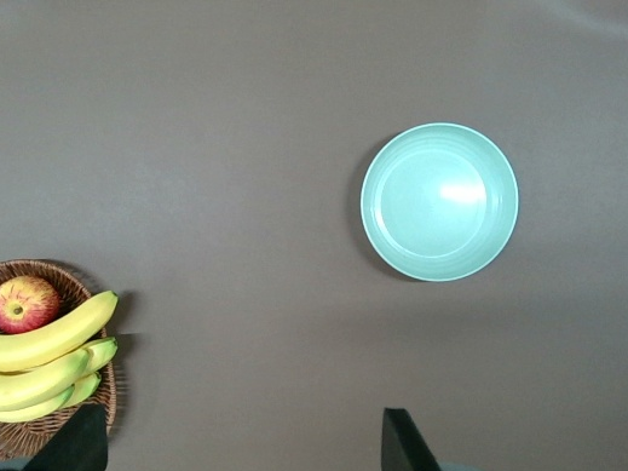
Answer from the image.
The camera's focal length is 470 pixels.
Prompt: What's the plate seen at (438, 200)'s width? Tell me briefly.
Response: Best guess: 19.8 cm.

